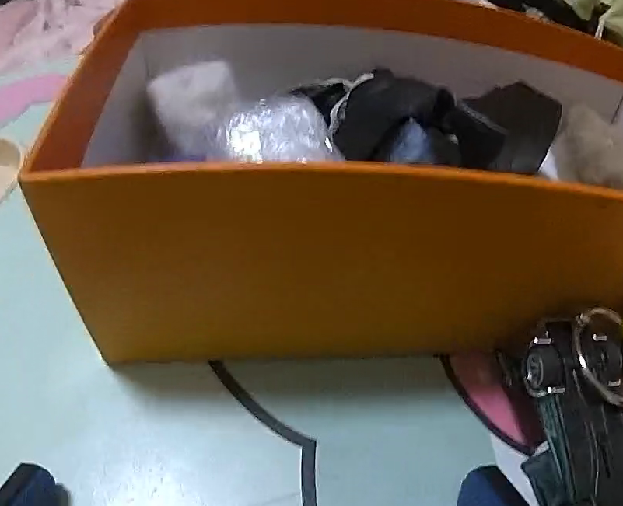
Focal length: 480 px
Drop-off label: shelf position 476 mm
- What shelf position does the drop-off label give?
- 476 mm
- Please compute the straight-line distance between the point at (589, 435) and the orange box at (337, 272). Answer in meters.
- approx. 0.077 metres
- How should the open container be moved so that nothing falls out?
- Keep it upright and level
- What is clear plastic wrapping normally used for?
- It is used to cover and protect items during storage or transport.
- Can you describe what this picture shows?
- An open orange box holding dark items and something in shiny clear wrapping sits on a pale green surface with black lines and pink patches, with a dark object with metal rings at the lower right.
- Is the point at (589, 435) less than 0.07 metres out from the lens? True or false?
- false
